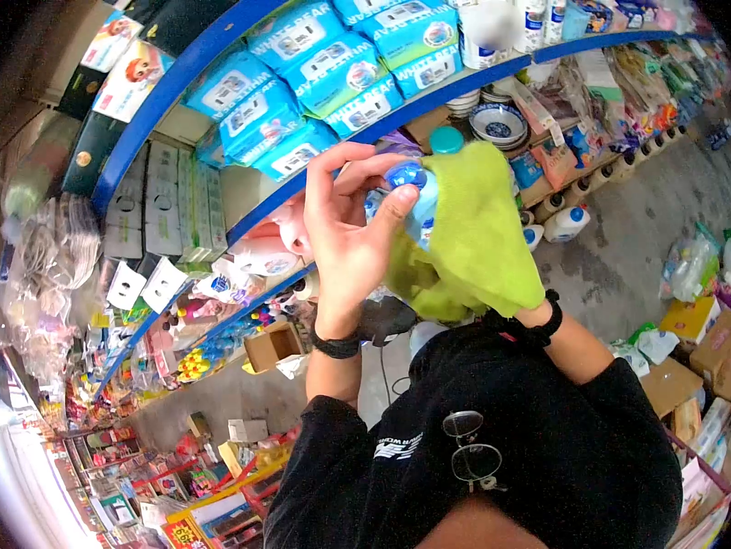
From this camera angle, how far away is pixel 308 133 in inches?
19.90

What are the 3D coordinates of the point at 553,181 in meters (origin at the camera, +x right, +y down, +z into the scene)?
(0.862, -0.440, 1.027)

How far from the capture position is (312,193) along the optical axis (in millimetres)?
185

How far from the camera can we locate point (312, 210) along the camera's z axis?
0.190 meters

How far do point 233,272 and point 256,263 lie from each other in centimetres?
10.3

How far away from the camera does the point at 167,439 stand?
2.186 m

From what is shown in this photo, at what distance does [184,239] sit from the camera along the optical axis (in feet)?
1.727

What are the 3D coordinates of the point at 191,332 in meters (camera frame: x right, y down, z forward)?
(-0.830, 0.267, 1.131)

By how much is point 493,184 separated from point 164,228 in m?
0.591

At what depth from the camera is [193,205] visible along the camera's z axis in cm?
58.5

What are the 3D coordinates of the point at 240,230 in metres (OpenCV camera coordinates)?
(-0.306, -0.110, 0.633)

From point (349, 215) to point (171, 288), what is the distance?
19.51 inches

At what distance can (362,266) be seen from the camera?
199mm

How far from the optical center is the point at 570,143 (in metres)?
0.958

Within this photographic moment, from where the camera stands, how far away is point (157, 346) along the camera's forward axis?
104.4 cm
